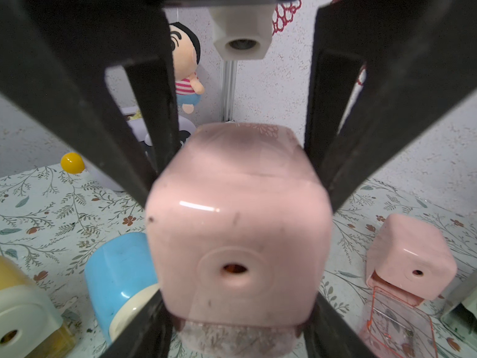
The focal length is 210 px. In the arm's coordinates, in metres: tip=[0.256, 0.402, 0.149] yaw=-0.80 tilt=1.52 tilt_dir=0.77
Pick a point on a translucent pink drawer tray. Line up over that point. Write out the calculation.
Translucent pink drawer tray: at (200, 337)
Where the gripper would land: (238, 299)
Gap right in the picture: about -0.015 m
Gap up in the picture: about -0.019 m
Picture right, in the arm's axes = (cos(yaw), sin(yaw)) = (cos(-0.80), sin(-0.80)) = (0.697, -0.717)
Picture up, in the arm's axes = (-sin(yaw), cos(yaw)) = (0.717, 0.697)
Move = gap right * picture right + gap up * picture up = -0.015 * (0.697, -0.717) + (-0.019) * (0.717, 0.697) = (-0.024, -0.002) m
Goal = tip + move = (0.256, 0.402) + (-0.024, -0.002) = (0.232, 0.400) m
Length of the move = sqrt((-0.024)^2 + (-0.002)^2) = 0.024 m
Lined up to begin with (within 0.02 m)? 0.024 >= 0.02, so no
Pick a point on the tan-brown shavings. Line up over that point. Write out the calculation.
Tan-brown shavings: at (242, 343)
Where the gripper would land: (238, 299)
Gap right in the picture: about 0.001 m
Gap up in the picture: about -0.019 m
Picture right, in the arm's axes = (cos(yaw), sin(yaw)) = (cos(-0.80), sin(-0.80)) = (0.697, -0.717)
Picture up, in the arm's axes = (-sin(yaw), cos(yaw)) = (0.717, 0.697)
Move = gap right * picture right + gap up * picture up = 0.001 * (0.697, -0.717) + (-0.019) * (0.717, 0.697) = (-0.013, -0.014) m
Goal = tip + move = (0.256, 0.402) + (-0.013, -0.014) = (0.243, 0.388) m
Length of the move = sqrt((-0.013)^2 + (-0.014)^2) = 0.019 m
Lined up to begin with (within 0.02 m)? 0.019 < 0.02, so yes
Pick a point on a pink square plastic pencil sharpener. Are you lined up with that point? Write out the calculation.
Pink square plastic pencil sharpener: at (238, 223)
Where the gripper would land: (238, 299)
Gap right in the picture: about -0.003 m
Gap up in the picture: about -0.019 m (measured parallel to the ground, though from here the point appears above the landing spot)
Picture right, in the arm's axes = (cos(yaw), sin(yaw)) = (cos(-0.80), sin(-0.80)) = (0.697, -0.717)
Picture up, in the arm's axes = (-sin(yaw), cos(yaw)) = (0.717, 0.697)
Move = gap right * picture right + gap up * picture up = -0.003 * (0.697, -0.717) + (-0.019) * (0.717, 0.697) = (-0.016, -0.011) m
Goal = tip + move = (0.256, 0.402) + (-0.016, -0.011) = (0.240, 0.391) m
Length of the move = sqrt((-0.016)^2 + (-0.011)^2) = 0.019 m
Lined up (within 0.02 m)? 0.019 < 0.02, so yes
